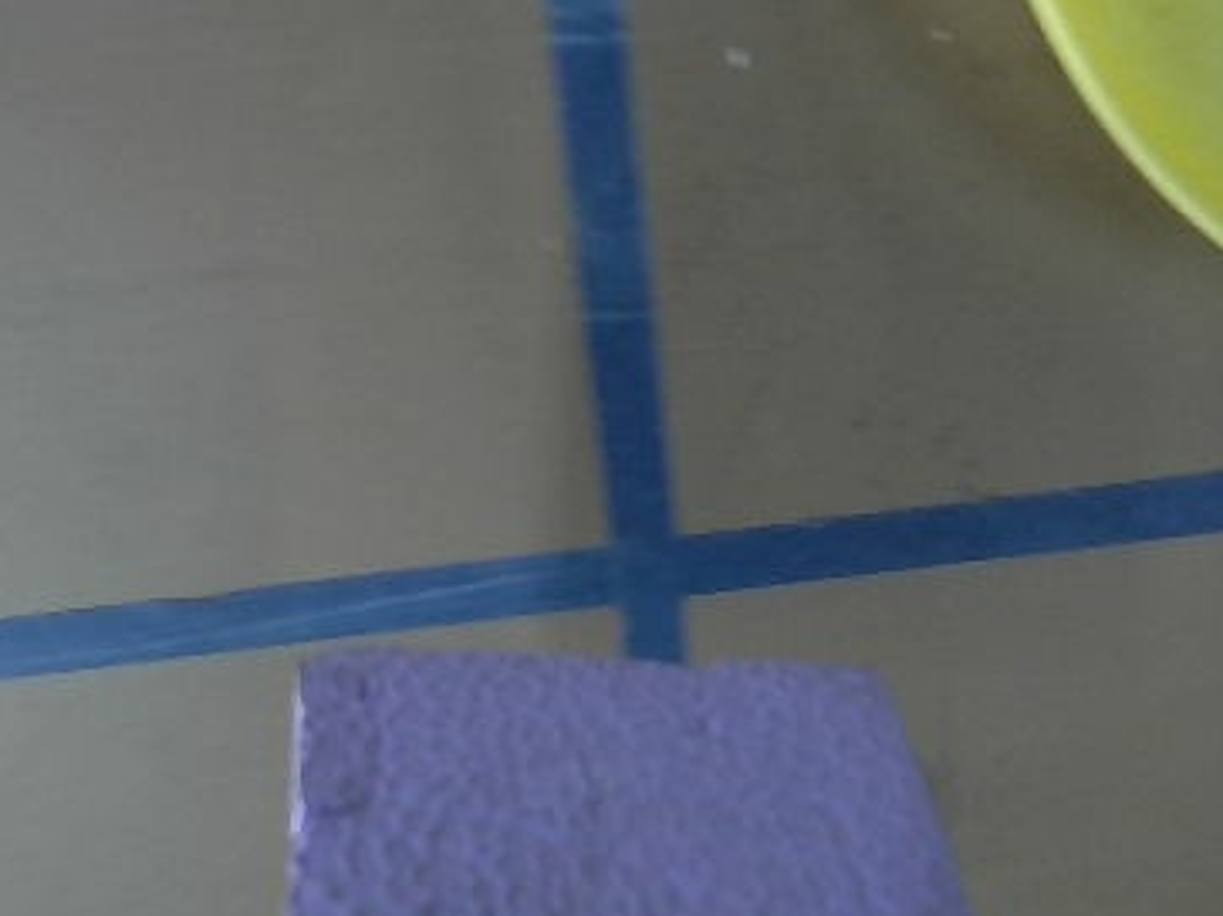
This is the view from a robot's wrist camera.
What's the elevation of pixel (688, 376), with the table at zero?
0 mm
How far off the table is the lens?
202 mm
